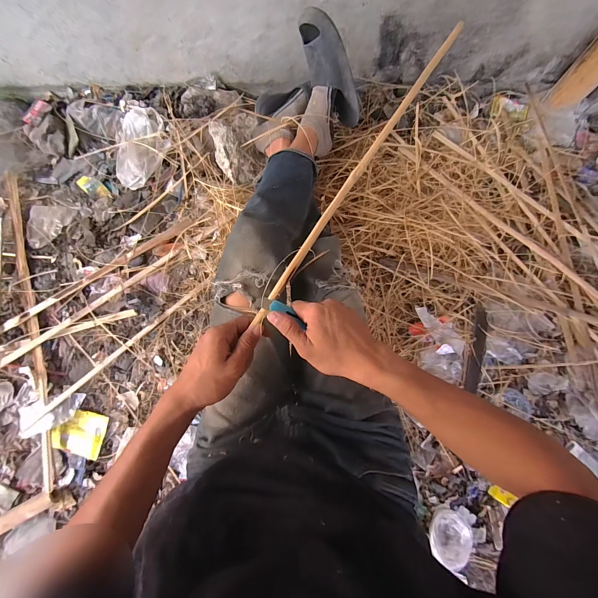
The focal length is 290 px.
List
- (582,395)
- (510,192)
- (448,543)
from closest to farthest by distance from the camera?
1. (448,543)
2. (582,395)
3. (510,192)

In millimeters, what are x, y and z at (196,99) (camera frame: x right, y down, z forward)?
(-315, -614, 880)

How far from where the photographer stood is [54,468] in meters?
0.700

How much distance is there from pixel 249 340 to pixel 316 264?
0.891ft

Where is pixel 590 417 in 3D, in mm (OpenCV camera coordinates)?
(709, 288, 695)

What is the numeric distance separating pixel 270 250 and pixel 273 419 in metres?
0.290

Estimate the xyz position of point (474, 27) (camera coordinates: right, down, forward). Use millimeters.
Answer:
(480, -742, 780)

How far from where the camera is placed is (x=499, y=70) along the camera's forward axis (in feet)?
2.892

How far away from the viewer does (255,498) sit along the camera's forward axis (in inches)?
13.91

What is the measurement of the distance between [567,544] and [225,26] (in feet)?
3.809

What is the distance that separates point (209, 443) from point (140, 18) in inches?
41.04

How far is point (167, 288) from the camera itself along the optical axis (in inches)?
31.29

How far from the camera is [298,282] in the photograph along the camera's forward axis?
1.932 feet

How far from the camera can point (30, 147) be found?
91.4cm

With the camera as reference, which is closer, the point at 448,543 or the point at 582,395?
the point at 448,543

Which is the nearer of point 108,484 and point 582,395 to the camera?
point 108,484

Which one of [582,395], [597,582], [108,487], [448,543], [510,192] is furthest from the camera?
[510,192]

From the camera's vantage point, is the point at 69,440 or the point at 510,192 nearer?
the point at 69,440

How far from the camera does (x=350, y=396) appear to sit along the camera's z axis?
0.463 metres

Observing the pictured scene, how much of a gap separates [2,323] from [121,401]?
0.378 meters

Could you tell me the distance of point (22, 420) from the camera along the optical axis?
717 millimetres

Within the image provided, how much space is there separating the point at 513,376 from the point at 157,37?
4.366 ft

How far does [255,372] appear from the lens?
1.535 ft
